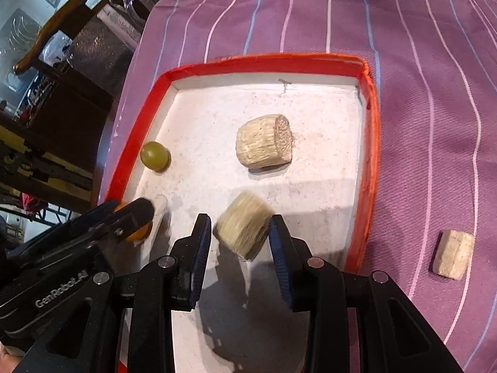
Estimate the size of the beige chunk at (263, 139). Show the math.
Physical size ≈ 3.1 cm
Opposite edges: (260, 117), (267, 166)
Size in pixels = √((267 − 260)² + (166 − 117)²) = 49 px
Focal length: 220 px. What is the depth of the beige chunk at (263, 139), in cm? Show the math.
Depth = focal length × physical size ÷ size in pixels = 220 × 3.1 ÷ 49 = 13.9 cm
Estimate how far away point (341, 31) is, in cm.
16.4
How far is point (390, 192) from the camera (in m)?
0.109
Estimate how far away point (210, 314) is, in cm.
12.8
